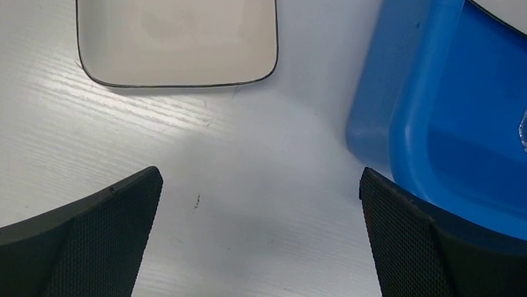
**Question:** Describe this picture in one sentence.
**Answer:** Two black gripper fingers are spread apart over a pale, scuffed surface, with a cream rounded-corner dish with a dark rim at the top left and a blue plastic bin on the right.

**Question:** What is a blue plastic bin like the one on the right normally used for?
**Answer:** Holding or storing things

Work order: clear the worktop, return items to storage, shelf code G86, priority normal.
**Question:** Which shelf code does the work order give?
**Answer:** G86

**Question:** hmm, the rounded-rectangle plate at pixel (176, 0)... left of my hand or right?
**Answer:** left

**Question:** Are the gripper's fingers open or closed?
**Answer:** Open

